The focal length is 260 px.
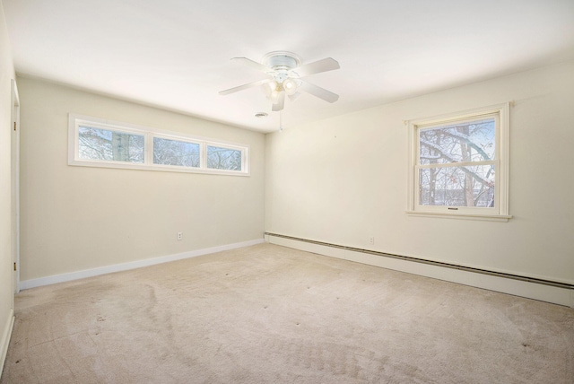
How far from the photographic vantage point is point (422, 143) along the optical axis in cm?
367

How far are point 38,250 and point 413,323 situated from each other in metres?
4.12

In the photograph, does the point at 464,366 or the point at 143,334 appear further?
the point at 143,334

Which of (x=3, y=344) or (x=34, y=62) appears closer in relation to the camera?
(x=3, y=344)

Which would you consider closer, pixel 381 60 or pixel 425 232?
pixel 381 60

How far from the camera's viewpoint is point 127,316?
7.64 feet

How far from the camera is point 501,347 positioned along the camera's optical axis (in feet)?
6.19

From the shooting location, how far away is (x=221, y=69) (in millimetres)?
2762

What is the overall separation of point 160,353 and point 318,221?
11.0 ft

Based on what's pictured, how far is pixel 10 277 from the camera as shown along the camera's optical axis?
2150 millimetres

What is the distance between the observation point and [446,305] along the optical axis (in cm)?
259

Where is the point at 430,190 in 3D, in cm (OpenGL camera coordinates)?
(196, 2, -356)

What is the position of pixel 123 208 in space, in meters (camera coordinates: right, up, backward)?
(-2.32, -0.24, -3.71)

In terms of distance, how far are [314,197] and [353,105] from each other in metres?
1.75

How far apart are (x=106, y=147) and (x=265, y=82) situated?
255cm

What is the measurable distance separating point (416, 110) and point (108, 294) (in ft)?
14.4

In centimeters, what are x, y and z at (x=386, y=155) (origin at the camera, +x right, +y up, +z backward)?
(148, 54, -389)

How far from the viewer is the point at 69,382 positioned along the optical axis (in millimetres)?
1523

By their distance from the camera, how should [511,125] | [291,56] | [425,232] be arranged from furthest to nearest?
[425,232]
[511,125]
[291,56]

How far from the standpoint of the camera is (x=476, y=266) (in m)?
3.09

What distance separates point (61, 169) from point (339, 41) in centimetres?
352

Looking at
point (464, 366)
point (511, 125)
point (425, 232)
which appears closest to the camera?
point (464, 366)

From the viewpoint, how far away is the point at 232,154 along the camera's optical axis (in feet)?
17.1
